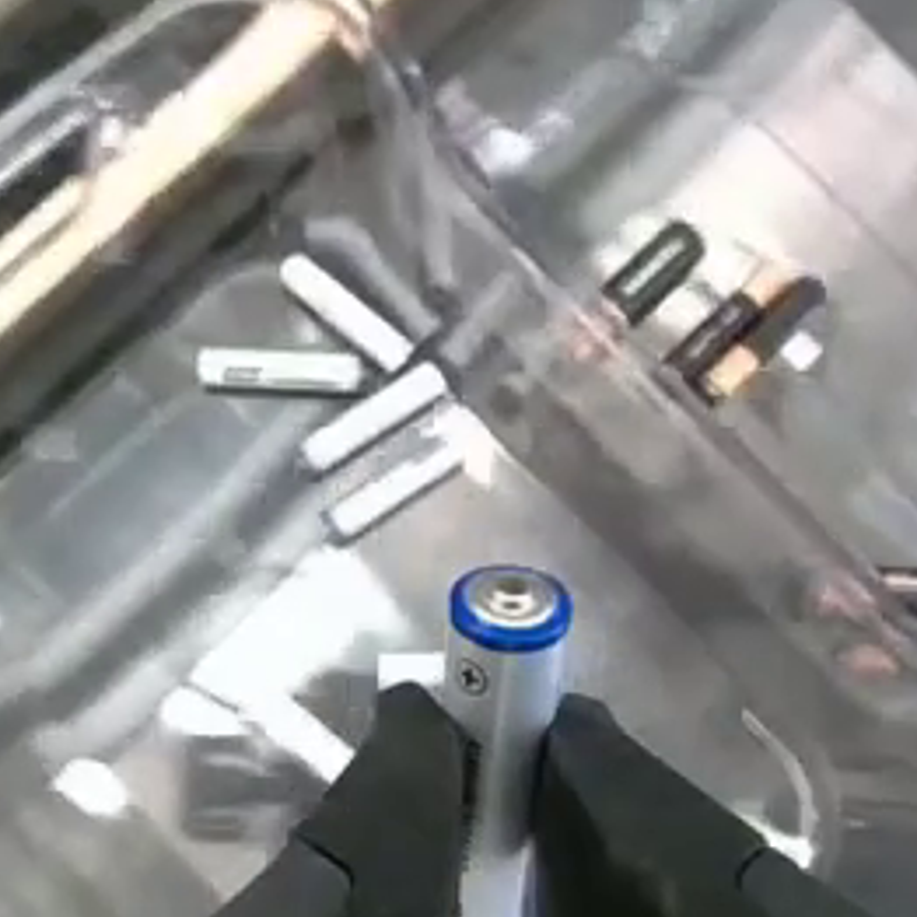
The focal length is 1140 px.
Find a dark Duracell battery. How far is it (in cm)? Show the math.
Location: (663, 267)
Opposite edges: (617, 309), (694, 233)
Apparent size = √((694 - 617)² + (309 - 233)²) = 108 px
Actual size ≈ 3.2 cm
Distance = focal length · actual size / apparent size = 1140 · 3.2 / 108 = 33.8 cm
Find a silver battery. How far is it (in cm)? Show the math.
Location: (264, 372)
Opposite edges: (197, 369), (361, 375)
Apparent size = √((361 - 197)² + (375 - 369)²) = 164 px
Actual size ≈ 4.5 cm
Distance = focal length · actual size / apparent size = 1140 · 4.5 / 164 = 31.3 cm
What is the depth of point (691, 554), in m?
0.311
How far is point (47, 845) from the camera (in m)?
0.299
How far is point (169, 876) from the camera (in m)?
0.298
